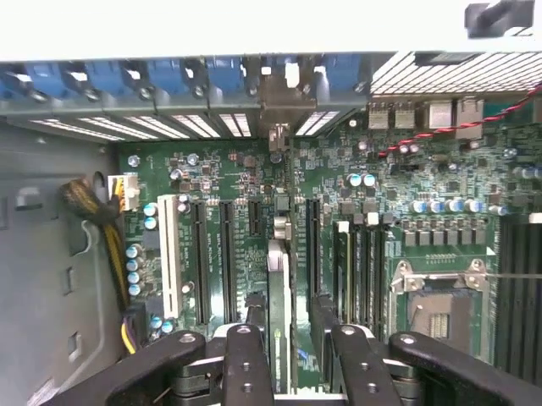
Prompt: From where the camera is, is the spot at pixel (213,45) the more distant one compared to the spot at pixel (168,95)? Answer yes or no.
Response: No

Prompt: the spot at pixel (191,35) vs the spot at pixel (301,87), which is further away
Response: spot at pixel (301,87)

Prompt: what depth is the spot at pixel (384,270) at
Report lengths in inches. No need to be exact.
Response: 10

